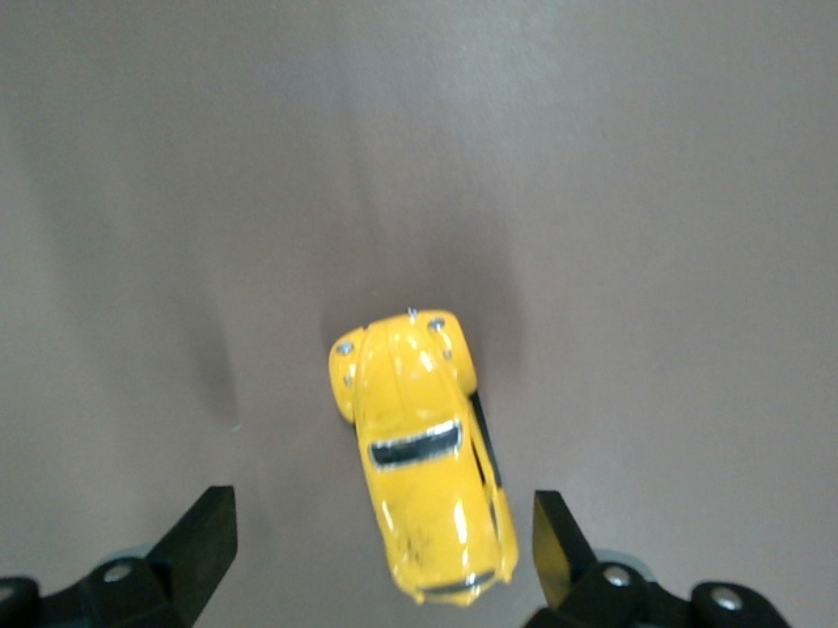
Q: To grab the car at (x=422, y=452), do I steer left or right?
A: right
